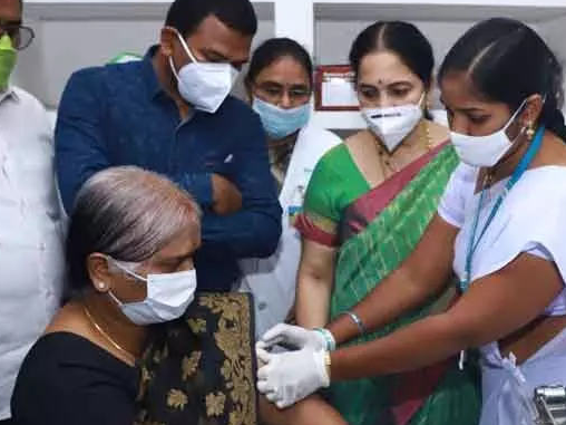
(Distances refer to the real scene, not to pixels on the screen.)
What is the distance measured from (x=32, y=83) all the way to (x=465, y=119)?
208cm

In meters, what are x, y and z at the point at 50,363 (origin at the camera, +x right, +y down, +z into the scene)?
(-0.36, 0.23, 1.16)

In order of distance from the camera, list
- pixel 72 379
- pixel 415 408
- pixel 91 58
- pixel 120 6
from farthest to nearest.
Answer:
pixel 91 58, pixel 120 6, pixel 415 408, pixel 72 379

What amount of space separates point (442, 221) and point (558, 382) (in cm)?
43

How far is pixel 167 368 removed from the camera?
1294 millimetres

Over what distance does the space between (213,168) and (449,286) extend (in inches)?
25.8

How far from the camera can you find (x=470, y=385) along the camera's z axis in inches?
68.6

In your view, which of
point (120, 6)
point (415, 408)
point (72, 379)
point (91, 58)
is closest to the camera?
point (72, 379)

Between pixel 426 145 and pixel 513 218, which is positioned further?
pixel 426 145

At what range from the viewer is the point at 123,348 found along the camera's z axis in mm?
1254

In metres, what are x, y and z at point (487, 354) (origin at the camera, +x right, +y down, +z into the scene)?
(0.41, 0.28, 1.39)

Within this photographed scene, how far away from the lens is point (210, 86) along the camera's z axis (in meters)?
1.78

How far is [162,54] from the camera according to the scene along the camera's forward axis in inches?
72.7

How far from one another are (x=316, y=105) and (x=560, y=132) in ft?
4.20

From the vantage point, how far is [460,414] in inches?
68.0

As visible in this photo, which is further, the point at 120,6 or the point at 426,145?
the point at 120,6

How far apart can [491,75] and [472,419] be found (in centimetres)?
92

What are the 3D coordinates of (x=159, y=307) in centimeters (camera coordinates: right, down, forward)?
(-20, 16, 123)

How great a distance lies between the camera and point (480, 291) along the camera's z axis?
48.4 inches

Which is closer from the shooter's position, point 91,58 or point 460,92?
point 460,92

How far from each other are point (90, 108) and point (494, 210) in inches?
39.3

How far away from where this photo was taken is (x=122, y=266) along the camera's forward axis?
3.97 ft

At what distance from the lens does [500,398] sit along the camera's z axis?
1.39m
